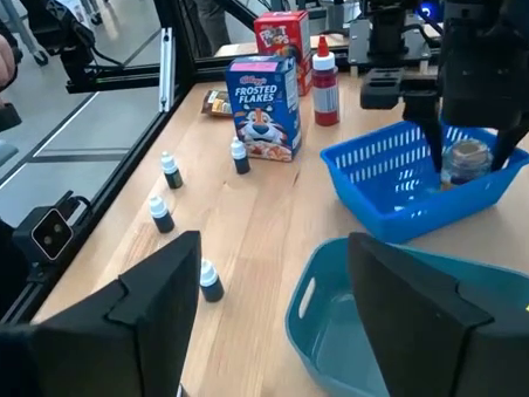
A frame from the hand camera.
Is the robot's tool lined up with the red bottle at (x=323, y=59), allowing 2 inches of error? no
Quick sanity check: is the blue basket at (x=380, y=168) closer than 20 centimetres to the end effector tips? no
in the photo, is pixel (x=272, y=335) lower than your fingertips yes
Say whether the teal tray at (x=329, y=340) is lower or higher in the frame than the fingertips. lower
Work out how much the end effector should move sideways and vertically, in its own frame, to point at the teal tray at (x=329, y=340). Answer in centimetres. right: 5.6 centimetres, down: 15.9 centimetres
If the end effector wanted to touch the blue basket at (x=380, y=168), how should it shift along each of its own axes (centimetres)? right: 13.6 centimetres, down: 7.0 centimetres, forward: 29.0 centimetres
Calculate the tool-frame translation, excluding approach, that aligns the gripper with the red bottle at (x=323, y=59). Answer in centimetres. right: 9.0 centimetres, up: 3.6 centimetres
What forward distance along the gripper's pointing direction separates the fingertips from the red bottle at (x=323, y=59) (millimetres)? about 404 millimetres
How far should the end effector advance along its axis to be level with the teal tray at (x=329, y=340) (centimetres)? about 13.5 centimetres
